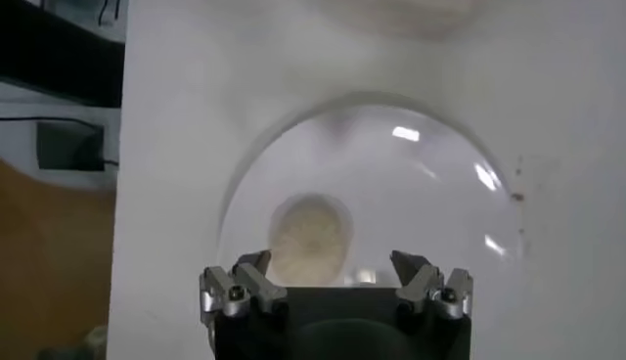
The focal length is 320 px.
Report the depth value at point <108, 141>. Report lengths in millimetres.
811 mm
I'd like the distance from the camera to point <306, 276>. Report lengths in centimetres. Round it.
33 cm
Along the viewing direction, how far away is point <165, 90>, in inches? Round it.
13 in
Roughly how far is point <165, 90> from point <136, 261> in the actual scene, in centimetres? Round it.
18 cm
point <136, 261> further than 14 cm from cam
Yep
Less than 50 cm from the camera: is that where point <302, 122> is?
Yep
